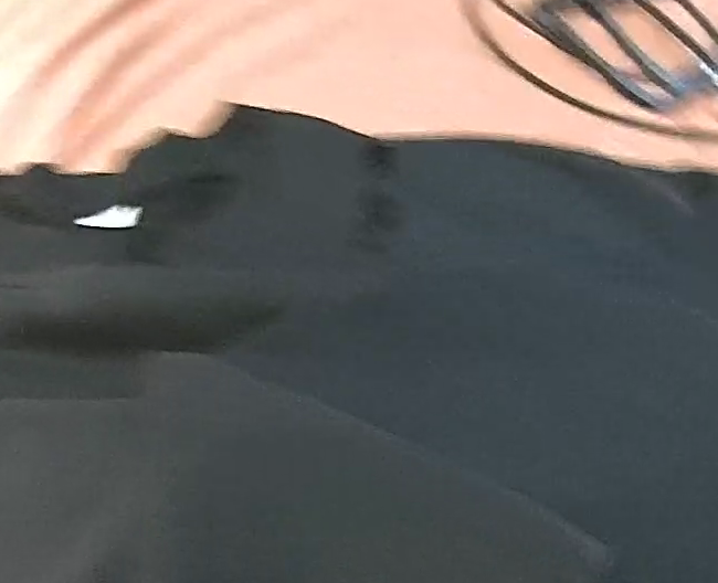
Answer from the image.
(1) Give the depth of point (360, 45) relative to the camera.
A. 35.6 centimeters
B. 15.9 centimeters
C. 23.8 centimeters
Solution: A. 35.6 centimeters
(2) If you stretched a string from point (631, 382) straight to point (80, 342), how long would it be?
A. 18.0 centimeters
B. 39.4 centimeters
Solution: A. 18.0 centimeters
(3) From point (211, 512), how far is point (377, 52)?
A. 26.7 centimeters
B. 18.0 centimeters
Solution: A. 26.7 centimeters
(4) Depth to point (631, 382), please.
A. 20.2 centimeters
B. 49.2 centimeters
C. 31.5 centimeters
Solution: A. 20.2 centimeters
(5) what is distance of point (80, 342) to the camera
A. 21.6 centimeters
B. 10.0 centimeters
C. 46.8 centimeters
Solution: A. 21.6 centimeters
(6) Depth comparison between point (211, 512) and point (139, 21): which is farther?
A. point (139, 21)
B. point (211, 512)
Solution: A. point (139, 21)
